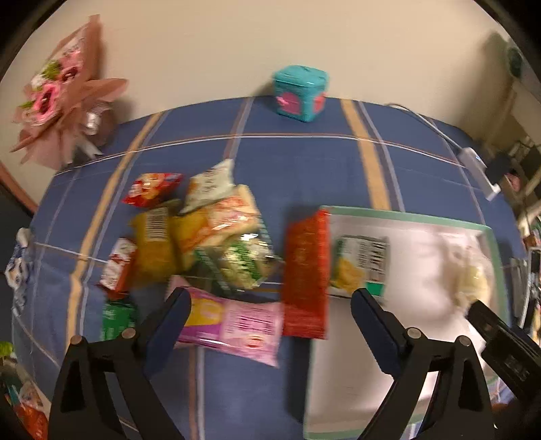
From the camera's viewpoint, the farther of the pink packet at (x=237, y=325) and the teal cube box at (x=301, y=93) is the teal cube box.
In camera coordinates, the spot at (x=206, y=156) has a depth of 12 in.
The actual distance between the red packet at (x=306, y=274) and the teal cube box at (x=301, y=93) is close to 11 in.
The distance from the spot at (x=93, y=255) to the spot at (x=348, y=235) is 14 in.
